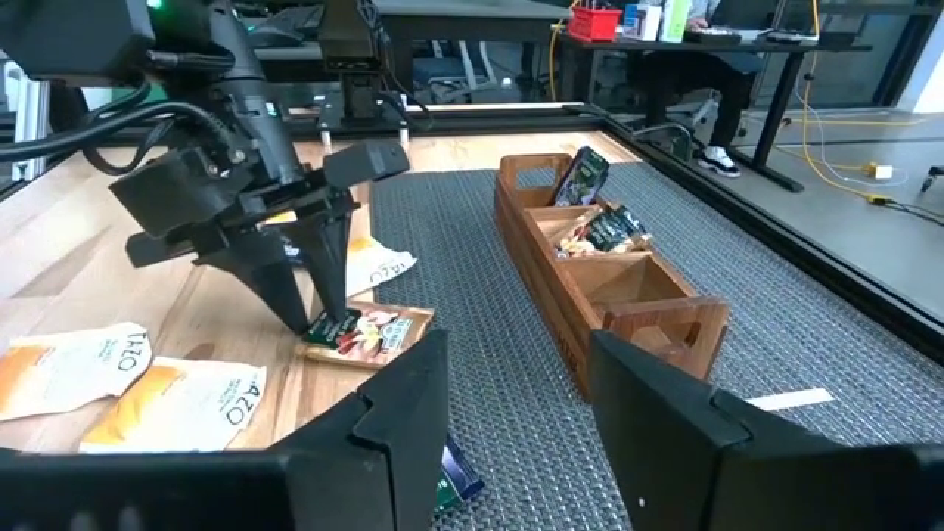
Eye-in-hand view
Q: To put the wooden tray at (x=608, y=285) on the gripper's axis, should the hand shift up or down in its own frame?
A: You'd move down.
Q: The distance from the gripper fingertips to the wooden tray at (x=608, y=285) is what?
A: 241 mm, roughly.
